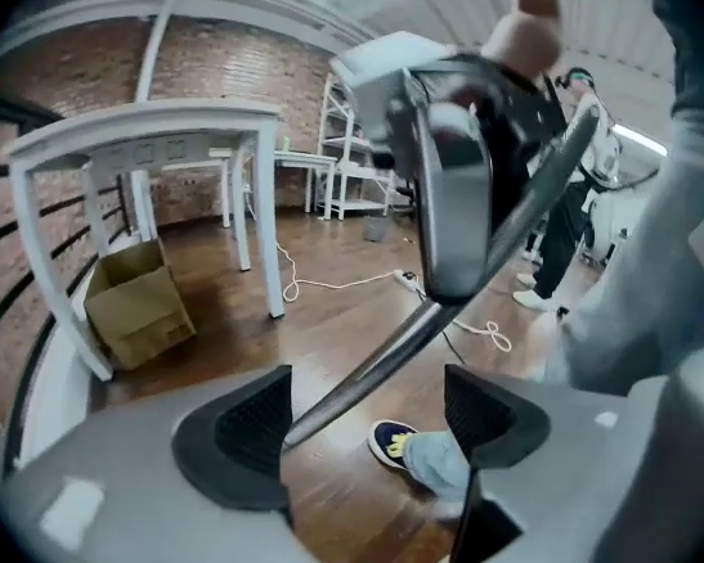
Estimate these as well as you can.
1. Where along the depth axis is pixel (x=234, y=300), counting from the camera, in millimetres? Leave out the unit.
836
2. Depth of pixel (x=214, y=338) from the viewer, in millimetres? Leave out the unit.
630
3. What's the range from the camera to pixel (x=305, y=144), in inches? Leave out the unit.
90
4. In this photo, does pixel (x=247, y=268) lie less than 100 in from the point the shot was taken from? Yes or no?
yes
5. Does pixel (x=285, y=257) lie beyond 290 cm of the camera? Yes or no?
no
